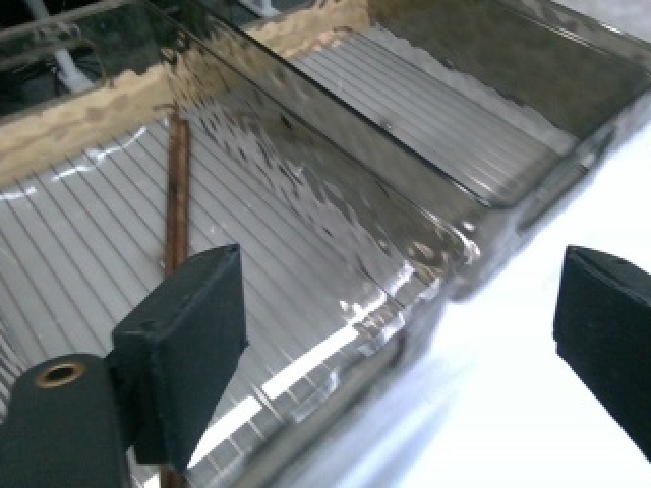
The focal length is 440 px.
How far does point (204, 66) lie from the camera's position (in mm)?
256

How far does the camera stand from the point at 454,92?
13.30 inches

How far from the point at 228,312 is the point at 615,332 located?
0.072m

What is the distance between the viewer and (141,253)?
0.825 feet

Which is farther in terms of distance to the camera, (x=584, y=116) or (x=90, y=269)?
(x=584, y=116)

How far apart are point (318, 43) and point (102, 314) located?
0.276 m

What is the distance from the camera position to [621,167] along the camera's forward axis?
0.949 ft

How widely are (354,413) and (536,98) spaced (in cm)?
25.4

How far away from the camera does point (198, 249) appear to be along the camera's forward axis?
25.2 cm

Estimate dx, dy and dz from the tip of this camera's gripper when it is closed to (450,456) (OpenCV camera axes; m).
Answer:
(0.035, 0.085, 0.074)

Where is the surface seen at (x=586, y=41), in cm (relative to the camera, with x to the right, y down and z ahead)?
(16.5, -12.8, 26.4)

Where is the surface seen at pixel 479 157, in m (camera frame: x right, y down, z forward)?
(0.106, -0.059, 0.295)

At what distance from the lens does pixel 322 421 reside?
0.170 metres

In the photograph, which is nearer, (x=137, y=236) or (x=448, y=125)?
(x=137, y=236)

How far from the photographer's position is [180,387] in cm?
7.0

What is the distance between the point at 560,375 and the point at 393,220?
0.373 feet

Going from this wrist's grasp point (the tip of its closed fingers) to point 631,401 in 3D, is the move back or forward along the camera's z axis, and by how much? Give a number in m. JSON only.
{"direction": "back", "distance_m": 0.041}

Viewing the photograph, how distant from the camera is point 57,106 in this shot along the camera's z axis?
0.286 metres

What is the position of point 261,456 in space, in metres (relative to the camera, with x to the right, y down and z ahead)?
(-0.018, 0.062, 0.129)

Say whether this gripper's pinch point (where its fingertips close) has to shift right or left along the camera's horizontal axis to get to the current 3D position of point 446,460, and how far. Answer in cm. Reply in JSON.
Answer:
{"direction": "right", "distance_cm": 3.3}

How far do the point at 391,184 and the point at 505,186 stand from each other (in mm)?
135

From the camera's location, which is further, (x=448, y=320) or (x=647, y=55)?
(x=647, y=55)

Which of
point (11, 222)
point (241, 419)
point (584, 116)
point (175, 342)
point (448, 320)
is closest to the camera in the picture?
point (175, 342)

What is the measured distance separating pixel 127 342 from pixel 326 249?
7.33 inches

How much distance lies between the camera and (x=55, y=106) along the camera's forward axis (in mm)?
286

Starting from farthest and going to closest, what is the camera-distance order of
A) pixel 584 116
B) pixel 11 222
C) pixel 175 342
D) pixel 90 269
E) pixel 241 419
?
pixel 584 116 → pixel 11 222 → pixel 90 269 → pixel 241 419 → pixel 175 342

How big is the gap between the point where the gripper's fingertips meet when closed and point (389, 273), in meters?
0.109
